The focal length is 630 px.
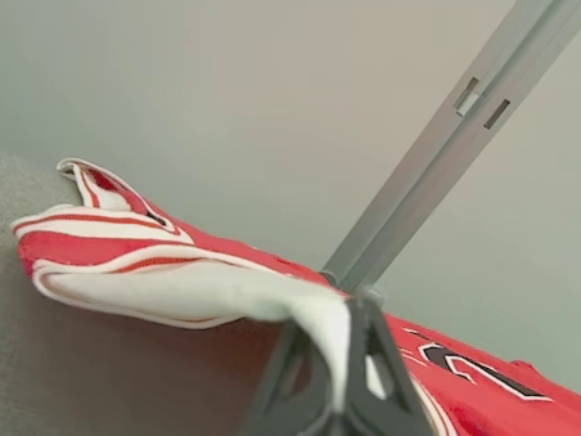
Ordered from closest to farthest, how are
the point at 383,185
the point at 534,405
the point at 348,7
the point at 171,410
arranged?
the point at 171,410 → the point at 534,405 → the point at 348,7 → the point at 383,185

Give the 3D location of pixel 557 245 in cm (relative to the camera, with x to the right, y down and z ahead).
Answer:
(31.8, 3.1, 73.4)

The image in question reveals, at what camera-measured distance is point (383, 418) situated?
76 millimetres

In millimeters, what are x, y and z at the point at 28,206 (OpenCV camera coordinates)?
(-122, -6, 300)

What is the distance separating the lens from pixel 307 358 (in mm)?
88

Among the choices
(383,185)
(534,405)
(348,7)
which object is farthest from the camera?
(383,185)

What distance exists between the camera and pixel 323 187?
66.9 cm

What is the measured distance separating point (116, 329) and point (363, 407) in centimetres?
19.2

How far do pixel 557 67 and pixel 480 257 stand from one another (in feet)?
0.738

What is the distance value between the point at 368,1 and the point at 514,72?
169 millimetres

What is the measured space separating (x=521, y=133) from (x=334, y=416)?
25.36 inches

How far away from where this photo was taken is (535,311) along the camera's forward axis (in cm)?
77.8

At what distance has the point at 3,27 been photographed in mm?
567

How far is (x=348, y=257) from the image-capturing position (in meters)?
0.716

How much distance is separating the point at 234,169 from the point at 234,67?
102 mm

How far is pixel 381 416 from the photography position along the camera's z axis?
7.6cm

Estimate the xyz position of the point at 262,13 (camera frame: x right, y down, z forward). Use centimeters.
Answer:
(-2.3, -18.2, 58.0)

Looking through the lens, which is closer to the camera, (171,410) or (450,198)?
(171,410)

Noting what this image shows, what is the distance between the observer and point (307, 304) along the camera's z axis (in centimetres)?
9.6

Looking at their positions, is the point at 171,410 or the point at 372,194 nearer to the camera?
the point at 171,410

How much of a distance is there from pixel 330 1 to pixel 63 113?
0.879 feet

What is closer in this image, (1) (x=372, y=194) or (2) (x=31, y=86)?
(2) (x=31, y=86)

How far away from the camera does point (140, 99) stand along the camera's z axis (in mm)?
606
